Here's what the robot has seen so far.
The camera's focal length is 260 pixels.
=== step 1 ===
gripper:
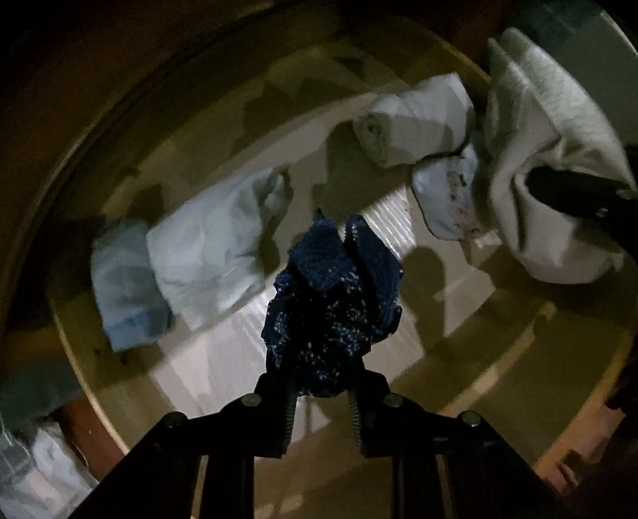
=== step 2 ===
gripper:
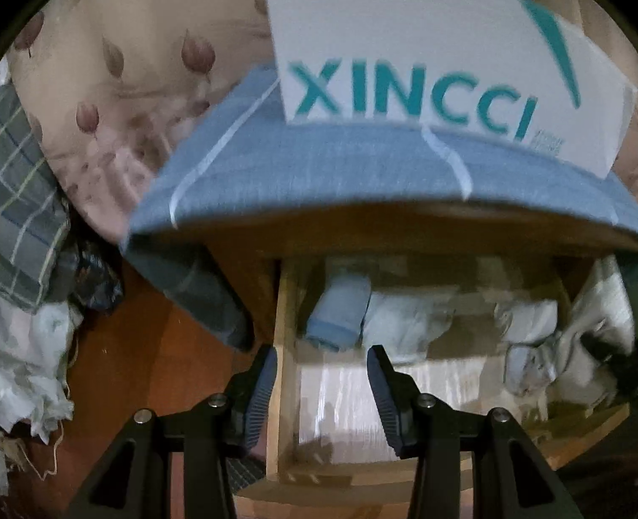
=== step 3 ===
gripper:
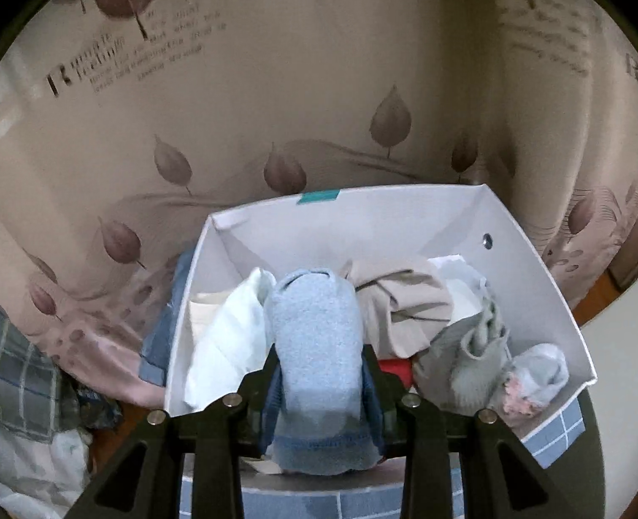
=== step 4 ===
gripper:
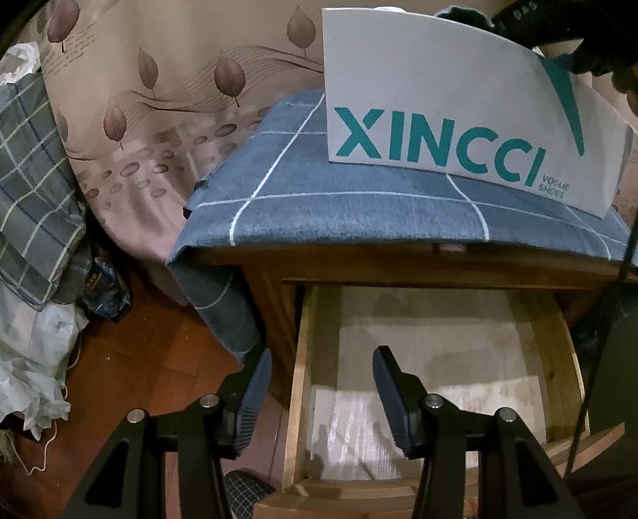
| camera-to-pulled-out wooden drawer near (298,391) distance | 0.216 m. |
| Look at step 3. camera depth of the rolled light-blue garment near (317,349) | 0.102 m. |
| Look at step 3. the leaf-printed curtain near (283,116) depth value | 0.271 m. |
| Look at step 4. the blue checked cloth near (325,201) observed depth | 0.130 m. |
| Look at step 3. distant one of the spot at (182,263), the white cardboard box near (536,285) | The spot at (182,263). |
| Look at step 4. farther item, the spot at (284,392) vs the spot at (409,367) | The spot at (284,392). |
